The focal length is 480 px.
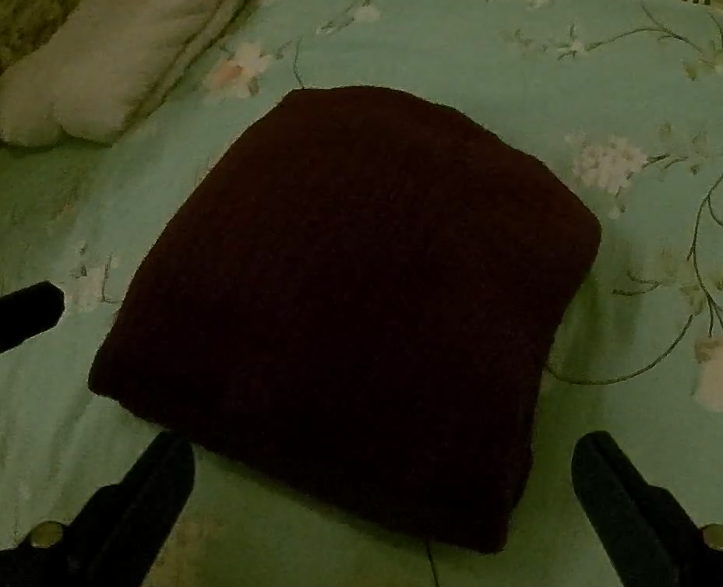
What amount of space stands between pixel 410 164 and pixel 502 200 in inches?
2.20

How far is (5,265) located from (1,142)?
11.89 inches

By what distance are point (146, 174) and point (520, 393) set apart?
1.299 ft

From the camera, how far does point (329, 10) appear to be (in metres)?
0.51

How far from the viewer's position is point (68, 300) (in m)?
0.35

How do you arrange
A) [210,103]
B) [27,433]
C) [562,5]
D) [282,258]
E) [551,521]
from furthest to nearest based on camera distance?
[210,103] → [562,5] → [27,433] → [282,258] → [551,521]

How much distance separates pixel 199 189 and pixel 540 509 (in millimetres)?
268

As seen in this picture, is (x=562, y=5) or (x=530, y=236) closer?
(x=530, y=236)

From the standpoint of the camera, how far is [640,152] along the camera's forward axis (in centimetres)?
32.5

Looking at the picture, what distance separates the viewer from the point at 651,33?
1.189ft

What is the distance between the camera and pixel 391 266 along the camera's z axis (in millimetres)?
228

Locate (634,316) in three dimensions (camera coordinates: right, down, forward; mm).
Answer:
(157, 13, 244)

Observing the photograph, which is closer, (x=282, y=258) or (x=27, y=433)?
(x=282, y=258)

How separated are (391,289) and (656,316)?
0.16m

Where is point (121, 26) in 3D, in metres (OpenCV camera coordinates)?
(-0.335, -0.370, 0.529)

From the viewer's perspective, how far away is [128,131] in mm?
487

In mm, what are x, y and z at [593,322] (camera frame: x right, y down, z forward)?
(133, 16, 253)

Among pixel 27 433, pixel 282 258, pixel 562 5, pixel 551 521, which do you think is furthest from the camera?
pixel 562 5

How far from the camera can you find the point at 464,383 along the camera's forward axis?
0.19m

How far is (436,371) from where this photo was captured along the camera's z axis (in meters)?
0.20

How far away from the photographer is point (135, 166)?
439 mm

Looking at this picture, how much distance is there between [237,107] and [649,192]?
395 millimetres
